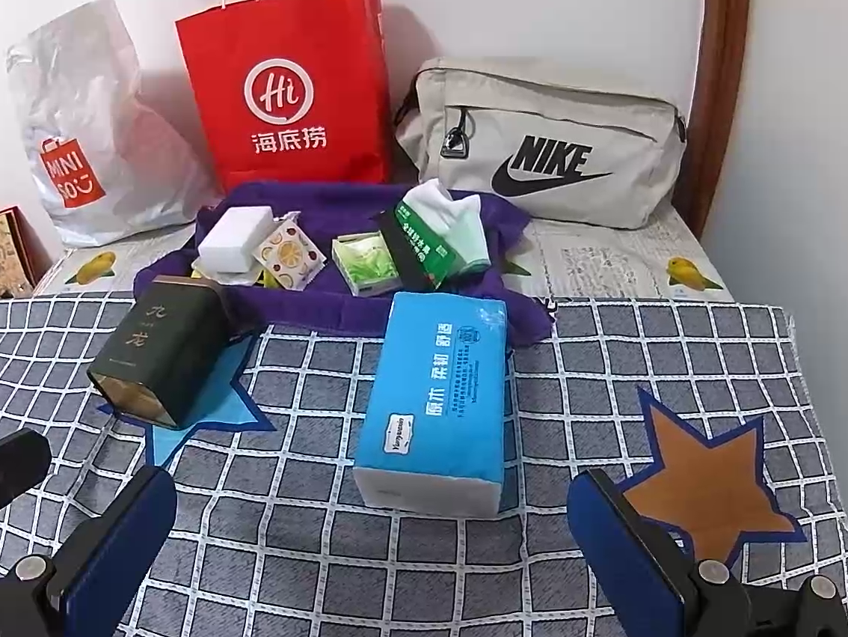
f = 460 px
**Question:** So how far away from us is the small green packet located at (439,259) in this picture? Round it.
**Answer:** The camera sees the small green packet located at (439,259) at a depth of 16 inches.

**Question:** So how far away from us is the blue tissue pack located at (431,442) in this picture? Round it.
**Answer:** The camera sees the blue tissue pack located at (431,442) at a depth of 10 inches.

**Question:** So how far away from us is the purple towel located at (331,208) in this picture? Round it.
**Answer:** The camera sees the purple towel located at (331,208) at a depth of 22 inches.

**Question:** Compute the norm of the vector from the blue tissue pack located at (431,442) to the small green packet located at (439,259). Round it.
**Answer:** A string stretched from the blue tissue pack located at (431,442) to the small green packet located at (439,259) would measure 8 inches.

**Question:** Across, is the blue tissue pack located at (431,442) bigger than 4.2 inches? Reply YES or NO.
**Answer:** NO

